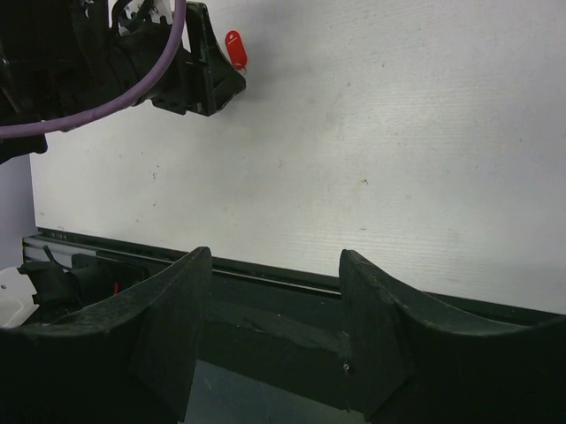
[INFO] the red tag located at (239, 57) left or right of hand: left
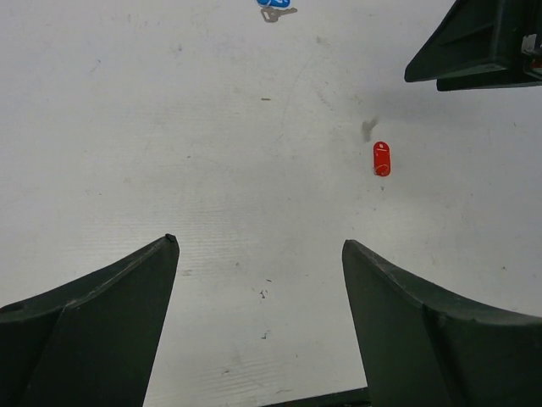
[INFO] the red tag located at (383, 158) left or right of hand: right
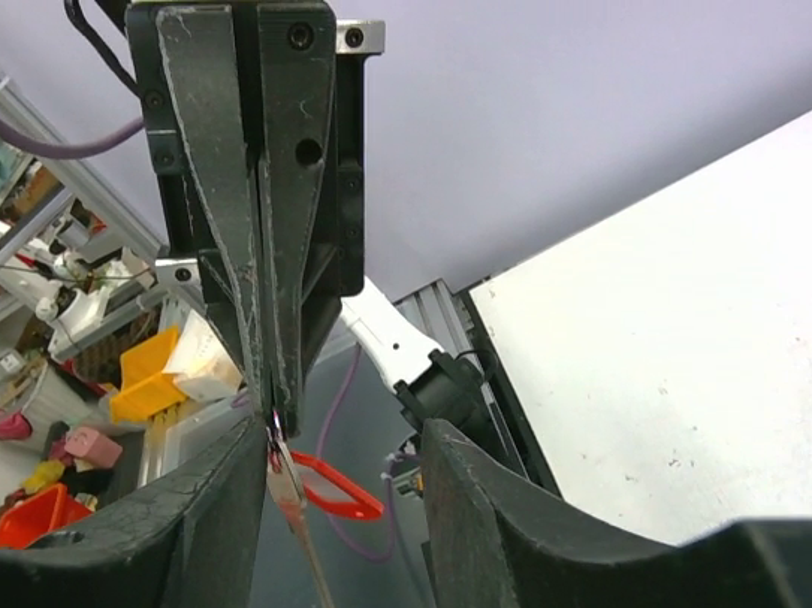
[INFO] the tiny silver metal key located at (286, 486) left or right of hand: left
